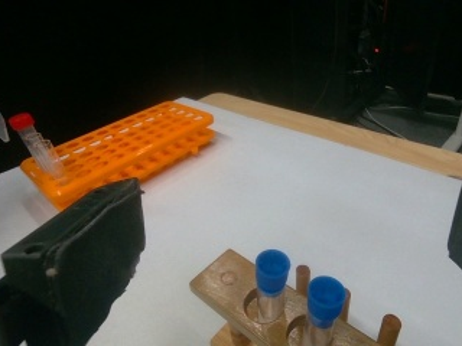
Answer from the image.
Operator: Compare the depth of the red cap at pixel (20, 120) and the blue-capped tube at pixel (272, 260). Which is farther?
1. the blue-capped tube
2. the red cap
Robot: 2
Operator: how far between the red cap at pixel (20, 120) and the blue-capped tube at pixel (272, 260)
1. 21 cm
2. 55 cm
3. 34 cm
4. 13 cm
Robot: 3
